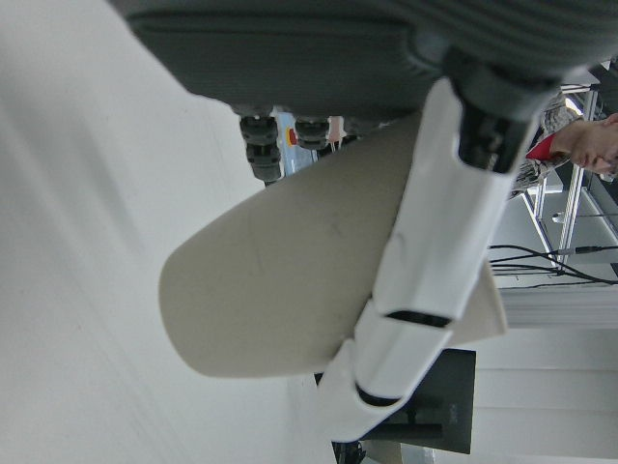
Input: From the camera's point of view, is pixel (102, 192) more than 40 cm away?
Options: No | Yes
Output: No
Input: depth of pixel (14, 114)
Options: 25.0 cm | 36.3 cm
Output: 25.0 cm
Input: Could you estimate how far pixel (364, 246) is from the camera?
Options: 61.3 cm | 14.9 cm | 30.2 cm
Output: 14.9 cm
